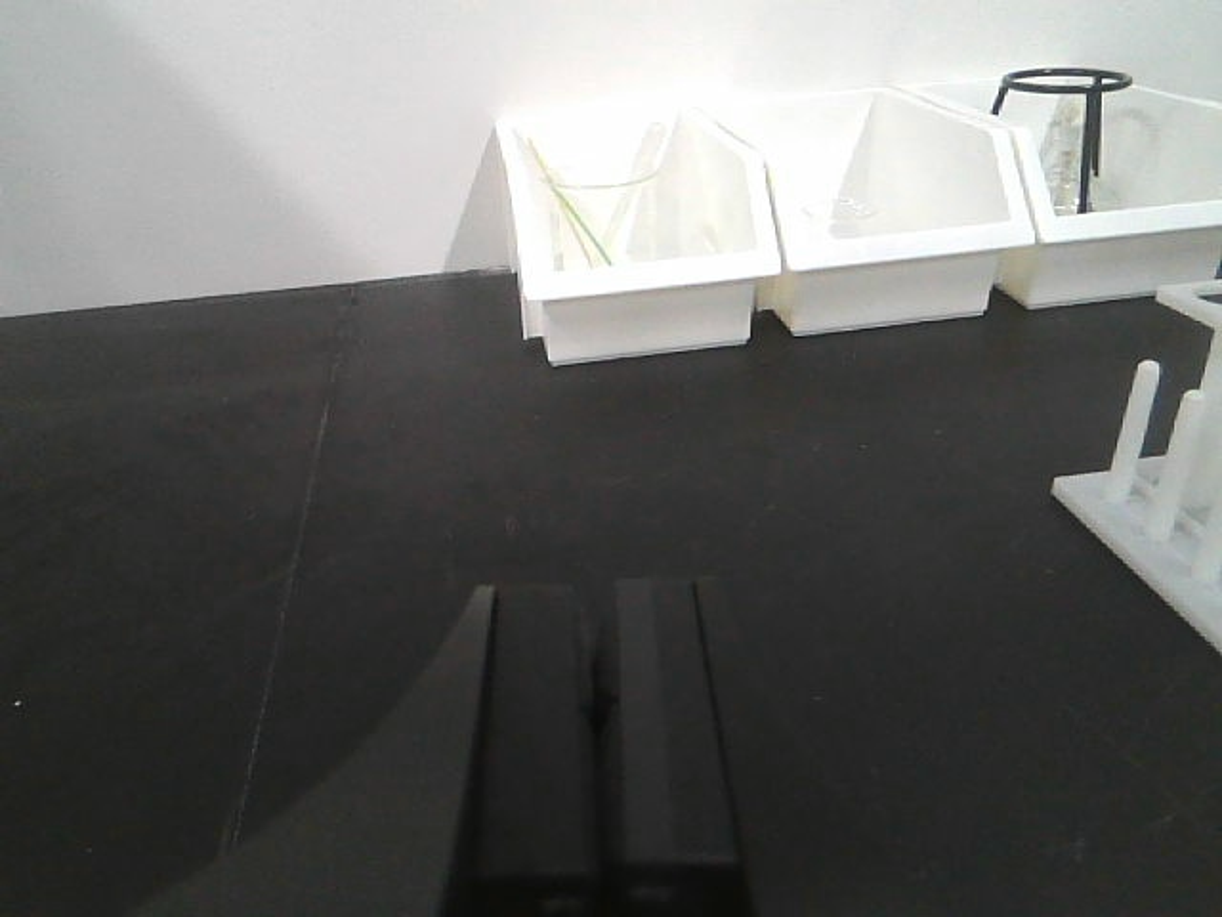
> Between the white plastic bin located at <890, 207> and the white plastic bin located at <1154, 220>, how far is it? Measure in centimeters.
19.1 centimetres
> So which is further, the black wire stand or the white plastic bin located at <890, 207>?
the white plastic bin
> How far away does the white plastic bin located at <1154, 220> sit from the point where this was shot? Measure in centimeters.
59.2 centimetres
